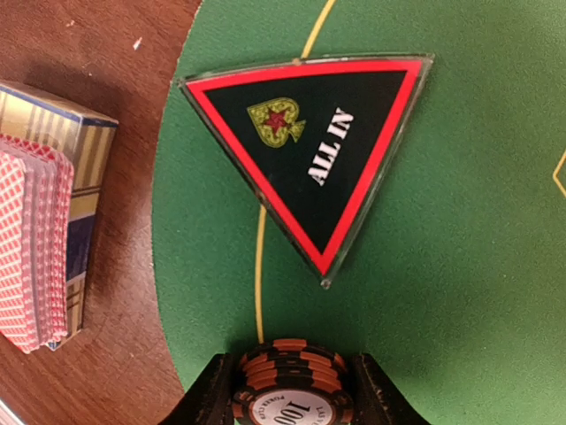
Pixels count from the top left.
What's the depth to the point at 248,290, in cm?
About 9 centimetres.
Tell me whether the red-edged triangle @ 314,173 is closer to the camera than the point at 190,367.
Yes.
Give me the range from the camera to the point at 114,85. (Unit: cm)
About 8 centimetres.
